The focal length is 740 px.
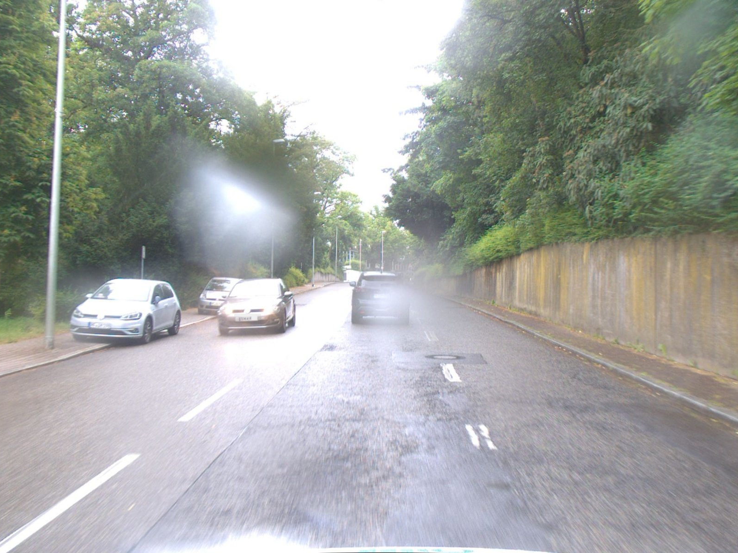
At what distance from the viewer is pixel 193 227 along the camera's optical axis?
31.0 m

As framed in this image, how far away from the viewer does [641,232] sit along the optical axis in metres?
15.3

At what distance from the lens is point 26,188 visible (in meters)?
21.0

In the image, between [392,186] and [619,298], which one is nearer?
[619,298]

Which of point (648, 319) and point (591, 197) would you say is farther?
point (591, 197)

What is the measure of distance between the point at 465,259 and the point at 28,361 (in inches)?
1374

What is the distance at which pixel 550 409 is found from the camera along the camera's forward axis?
28.1ft

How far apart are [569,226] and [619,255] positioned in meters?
4.62

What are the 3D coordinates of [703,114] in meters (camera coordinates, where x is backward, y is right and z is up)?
(-12.79, 5.78, 2.66)

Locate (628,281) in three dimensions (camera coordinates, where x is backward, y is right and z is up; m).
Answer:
(-16.23, 5.68, -0.11)

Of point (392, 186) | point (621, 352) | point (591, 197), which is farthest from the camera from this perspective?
point (392, 186)

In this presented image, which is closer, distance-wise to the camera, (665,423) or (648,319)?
(665,423)

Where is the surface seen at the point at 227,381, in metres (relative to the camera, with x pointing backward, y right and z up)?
(-10.64, -2.01, -1.42)

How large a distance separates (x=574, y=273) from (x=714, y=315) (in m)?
9.56

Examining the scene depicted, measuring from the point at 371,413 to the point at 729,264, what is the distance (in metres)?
6.46

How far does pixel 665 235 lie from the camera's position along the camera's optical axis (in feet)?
45.9

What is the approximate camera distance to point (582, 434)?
23.8 ft

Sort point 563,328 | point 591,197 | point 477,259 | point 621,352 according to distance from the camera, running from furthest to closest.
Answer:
point 477,259 → point 563,328 → point 591,197 → point 621,352

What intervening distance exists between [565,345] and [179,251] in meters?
18.4

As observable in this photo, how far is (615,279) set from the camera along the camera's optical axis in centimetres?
1726

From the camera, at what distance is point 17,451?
21.7ft

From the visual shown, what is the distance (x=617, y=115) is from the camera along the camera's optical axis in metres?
14.7

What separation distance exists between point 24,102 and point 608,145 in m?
15.7
